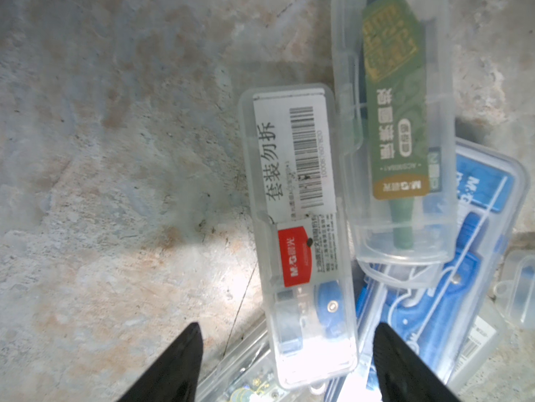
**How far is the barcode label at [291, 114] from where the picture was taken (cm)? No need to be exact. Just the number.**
10

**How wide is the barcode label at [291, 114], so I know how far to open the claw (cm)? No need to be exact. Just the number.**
3

